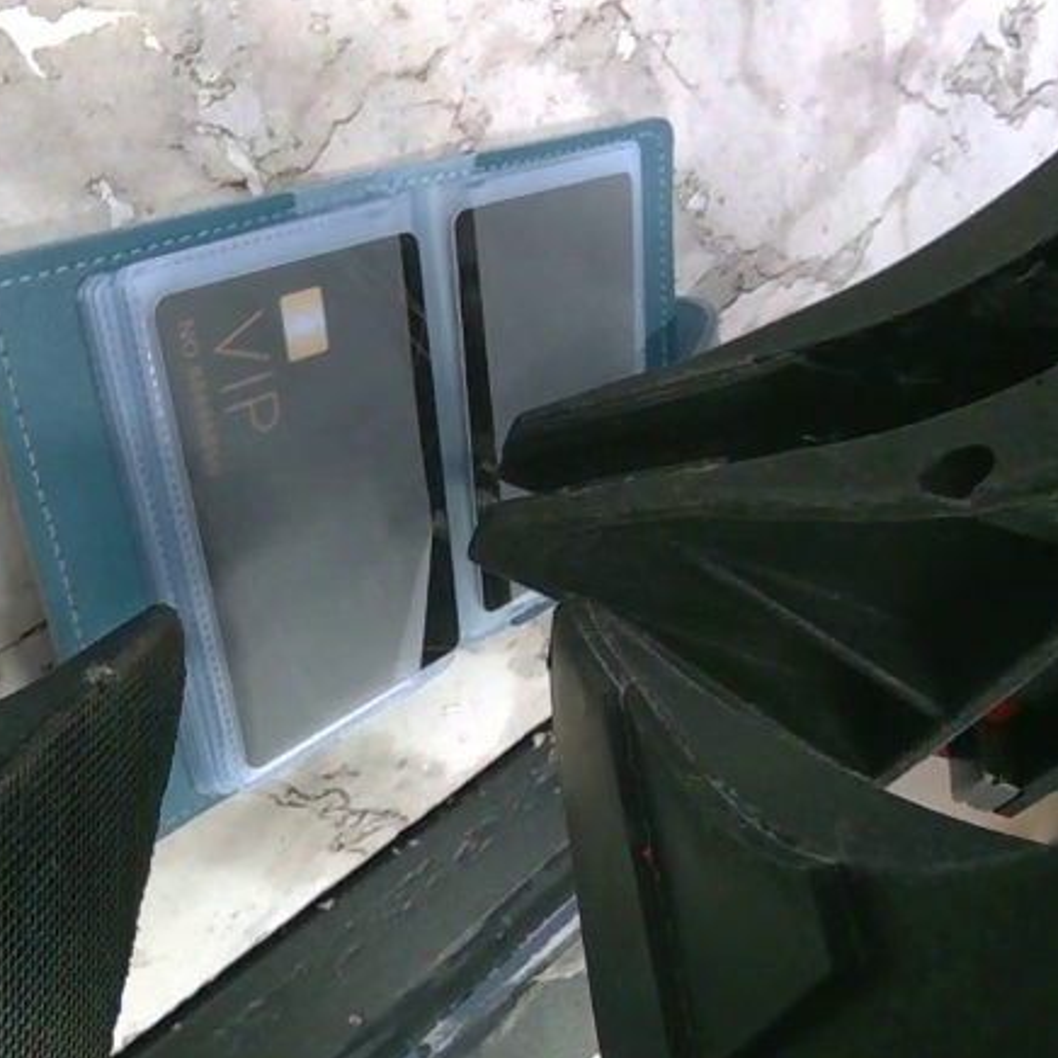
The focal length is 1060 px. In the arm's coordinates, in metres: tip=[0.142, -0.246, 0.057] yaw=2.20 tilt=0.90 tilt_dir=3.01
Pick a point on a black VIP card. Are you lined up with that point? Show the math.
Black VIP card: at (297, 338)
Spot straight below the gripper: (235, 565)
Error right in the picture: about 0.014 m
Error up in the picture: about 0.036 m
Picture right, in the arm's axes = (cos(yaw), sin(yaw)) = (cos(2.20), sin(2.20)) = (-0.589, 0.808)
Picture up, in the arm's axes = (-sin(yaw), cos(yaw)) = (-0.808, -0.589)
Move = error right * picture right + error up * picture up = 0.014 * (-0.589, 0.808) + 0.036 * (-0.808, -0.589) = (-0.037, -0.010) m
New position = tip + move = (0.142, -0.246) + (-0.037, -0.010) = (0.105, -0.256) m
Length of the move = sqrt((-0.037)^2 + (-0.010)^2) = 0.038 m
Lined up (within 0.02 m)? 0.038 >= 0.02, so no
